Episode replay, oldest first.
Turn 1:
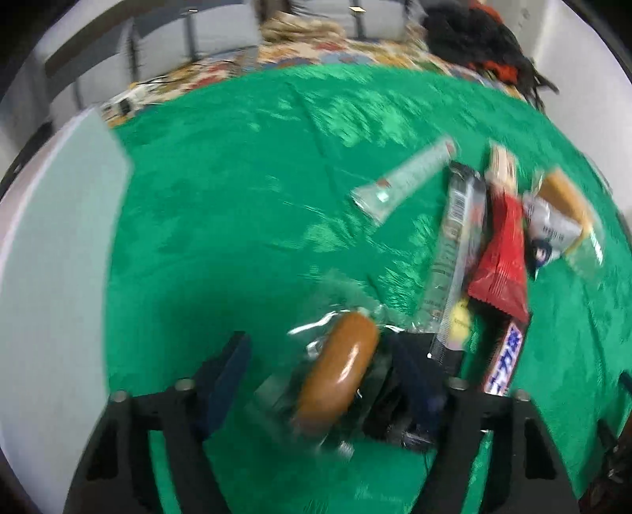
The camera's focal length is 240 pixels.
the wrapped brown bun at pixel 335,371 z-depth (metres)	0.105
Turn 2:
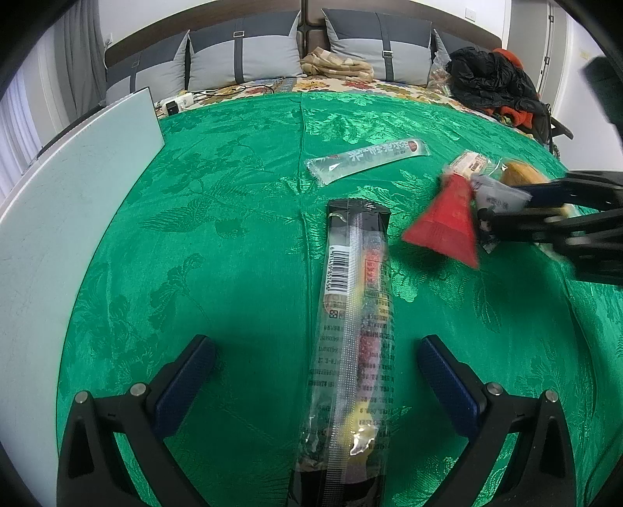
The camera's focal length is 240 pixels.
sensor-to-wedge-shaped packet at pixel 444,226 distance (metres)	0.119
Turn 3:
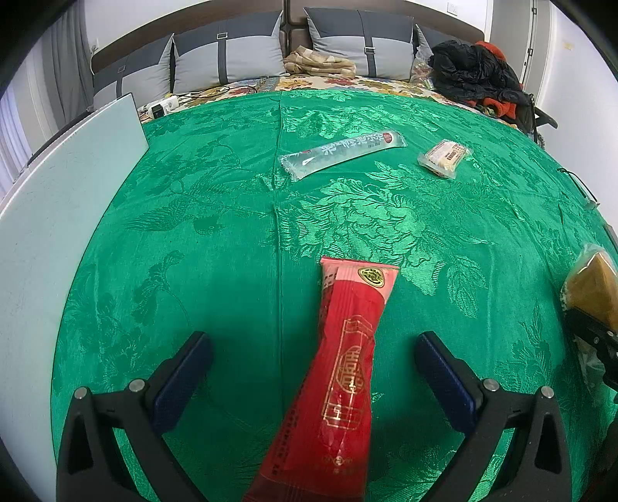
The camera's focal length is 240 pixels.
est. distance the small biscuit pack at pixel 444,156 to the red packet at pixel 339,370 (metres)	0.232
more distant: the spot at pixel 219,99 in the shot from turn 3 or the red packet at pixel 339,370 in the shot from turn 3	spot at pixel 219,99 in the shot from turn 3
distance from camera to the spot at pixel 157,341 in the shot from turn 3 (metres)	0.110
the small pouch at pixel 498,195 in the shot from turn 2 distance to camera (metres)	0.131
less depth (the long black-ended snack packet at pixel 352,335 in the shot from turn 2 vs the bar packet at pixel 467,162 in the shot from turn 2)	long black-ended snack packet
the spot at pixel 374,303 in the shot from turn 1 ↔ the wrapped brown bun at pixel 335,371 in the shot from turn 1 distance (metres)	0.048
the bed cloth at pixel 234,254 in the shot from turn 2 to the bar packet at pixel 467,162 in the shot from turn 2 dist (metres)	0.245
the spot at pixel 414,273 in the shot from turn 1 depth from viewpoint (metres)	0.144
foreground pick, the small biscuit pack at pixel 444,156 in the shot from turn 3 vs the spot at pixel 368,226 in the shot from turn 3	spot at pixel 368,226 in the shot from turn 3
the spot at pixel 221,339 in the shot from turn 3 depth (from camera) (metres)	0.113
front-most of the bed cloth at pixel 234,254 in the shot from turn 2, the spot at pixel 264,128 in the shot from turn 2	bed cloth at pixel 234,254 in the shot from turn 2
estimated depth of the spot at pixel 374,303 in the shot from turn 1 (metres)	0.136
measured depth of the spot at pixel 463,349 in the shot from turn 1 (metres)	0.123
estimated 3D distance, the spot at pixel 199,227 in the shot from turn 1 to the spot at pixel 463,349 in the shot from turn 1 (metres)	0.194
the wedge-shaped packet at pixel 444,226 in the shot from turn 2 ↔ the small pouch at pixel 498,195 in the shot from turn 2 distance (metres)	0.069
